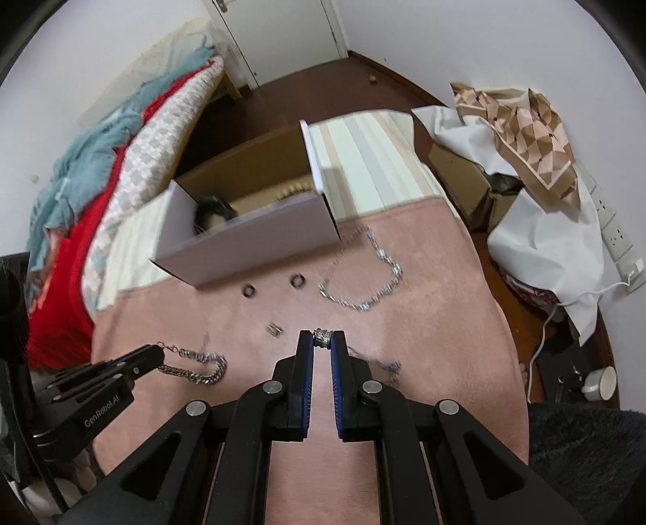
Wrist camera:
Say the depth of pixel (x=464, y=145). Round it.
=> About 53cm
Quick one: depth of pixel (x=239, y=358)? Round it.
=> About 21cm
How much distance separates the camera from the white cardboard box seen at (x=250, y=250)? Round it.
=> About 23cm
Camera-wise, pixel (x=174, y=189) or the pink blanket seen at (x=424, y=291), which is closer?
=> The pink blanket seen at (x=424, y=291)
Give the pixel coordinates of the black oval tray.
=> No black oval tray visible
